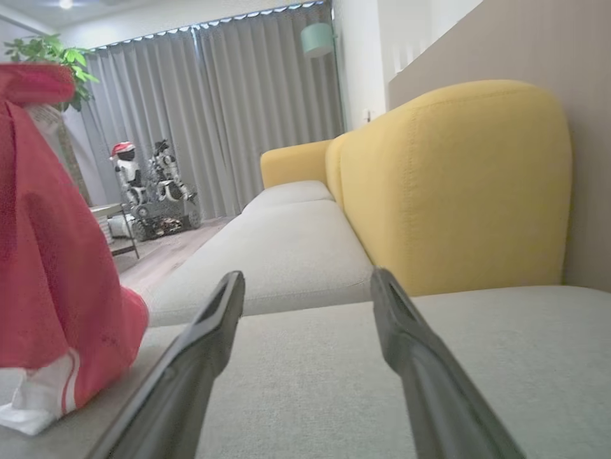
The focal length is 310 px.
Question: Please tell me the depth of the spot at (238, 98) as seen from the camera. Answer in m.
Answer: 3.6

Question: How far from the camera would you say the spot at (209, 125) is, in m?
Answer: 3.7

Question: depth of the spot at (297, 71)
Answer in m.
Answer: 3.6

Question: Depth estimate for the spot at (447, 276), please. Answer in m.
Answer: 0.6

Question: The spot at (473, 215) — depth, in m?
Answer: 0.5

Question: What is the distance between the camera and the spot at (352, 181), in m?
Answer: 1.1

Question: From the camera, how far is the spot at (324, 72), in m?
Answer: 3.6

